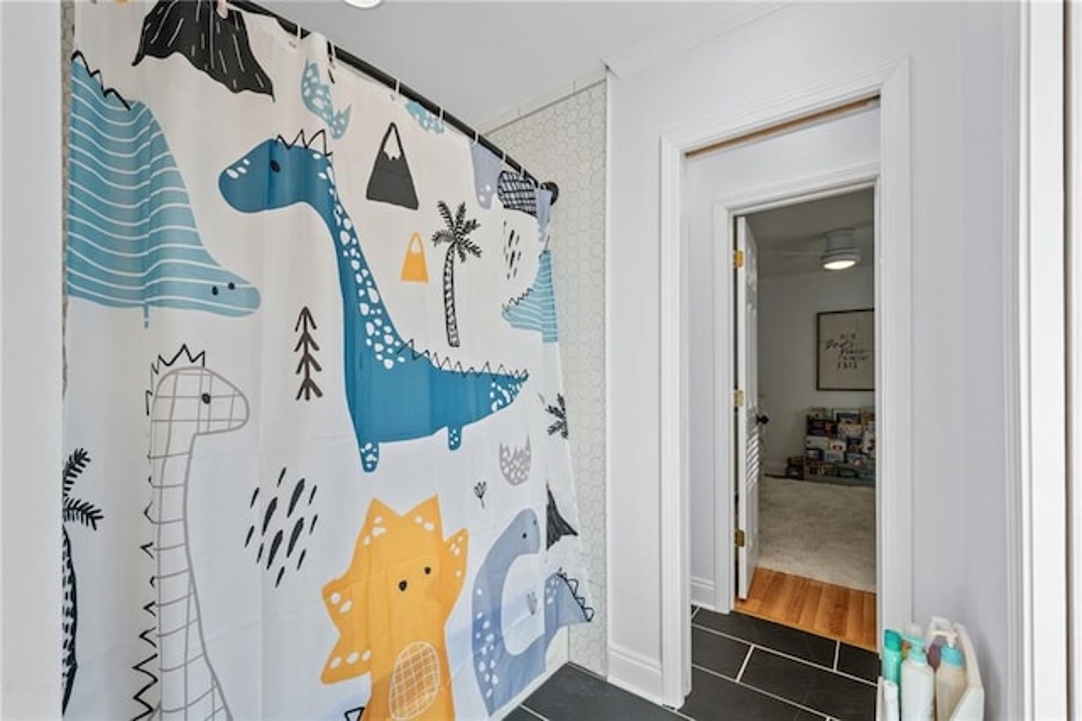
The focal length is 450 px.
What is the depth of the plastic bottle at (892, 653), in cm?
106.4
